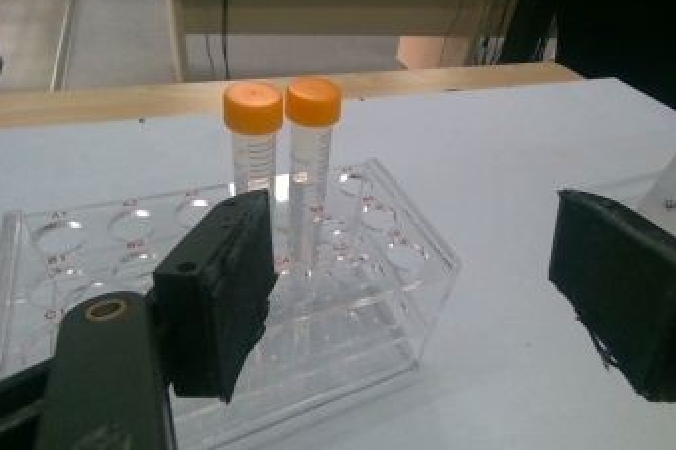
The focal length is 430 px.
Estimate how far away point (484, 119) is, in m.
0.439
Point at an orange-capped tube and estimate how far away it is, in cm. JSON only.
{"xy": [252, 100], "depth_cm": 14.9}
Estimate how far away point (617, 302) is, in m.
0.080
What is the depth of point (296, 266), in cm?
16.4
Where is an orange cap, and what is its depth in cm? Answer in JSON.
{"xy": [314, 98], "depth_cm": 15.7}
